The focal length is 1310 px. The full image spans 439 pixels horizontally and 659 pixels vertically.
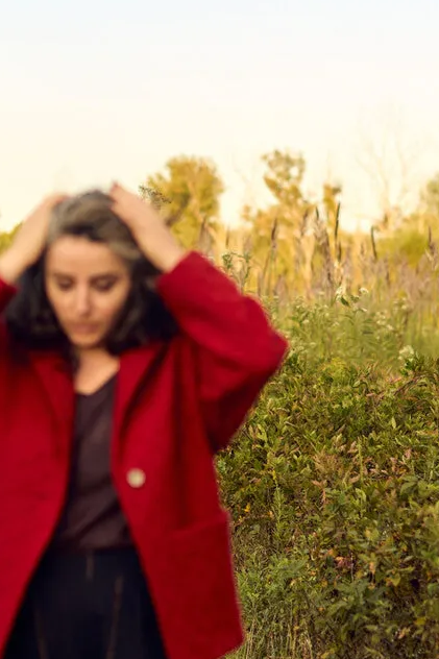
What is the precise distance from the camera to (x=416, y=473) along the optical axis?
442 cm

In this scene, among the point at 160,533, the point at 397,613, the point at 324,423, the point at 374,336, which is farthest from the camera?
the point at 374,336

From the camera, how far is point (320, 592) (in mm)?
3824

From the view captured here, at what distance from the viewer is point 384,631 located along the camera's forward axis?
3578 millimetres

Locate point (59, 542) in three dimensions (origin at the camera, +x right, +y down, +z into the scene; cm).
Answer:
(-29, 39, 243)

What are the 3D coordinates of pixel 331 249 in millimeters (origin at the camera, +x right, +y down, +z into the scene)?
(741, -531, 8702)

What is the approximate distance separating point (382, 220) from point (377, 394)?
580cm

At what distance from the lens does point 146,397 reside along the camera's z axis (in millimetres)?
2468

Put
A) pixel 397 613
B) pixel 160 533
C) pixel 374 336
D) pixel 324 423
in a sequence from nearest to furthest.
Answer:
1. pixel 160 533
2. pixel 397 613
3. pixel 324 423
4. pixel 374 336

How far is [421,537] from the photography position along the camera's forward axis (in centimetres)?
353

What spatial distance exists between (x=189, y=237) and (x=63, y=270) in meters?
21.3

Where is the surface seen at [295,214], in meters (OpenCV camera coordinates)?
(0.81, -1.23, 13.92)

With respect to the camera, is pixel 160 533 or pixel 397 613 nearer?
pixel 160 533

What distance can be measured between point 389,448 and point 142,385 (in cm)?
243

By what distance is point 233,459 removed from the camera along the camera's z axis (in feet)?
17.6

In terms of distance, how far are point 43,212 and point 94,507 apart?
1.86 ft

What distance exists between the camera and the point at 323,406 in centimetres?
542

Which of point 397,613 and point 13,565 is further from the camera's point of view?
point 397,613

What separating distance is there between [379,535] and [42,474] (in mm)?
1534

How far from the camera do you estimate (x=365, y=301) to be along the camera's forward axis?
8.79 metres

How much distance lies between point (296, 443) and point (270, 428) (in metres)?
0.25

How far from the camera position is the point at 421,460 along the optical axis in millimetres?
4527

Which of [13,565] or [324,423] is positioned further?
[324,423]
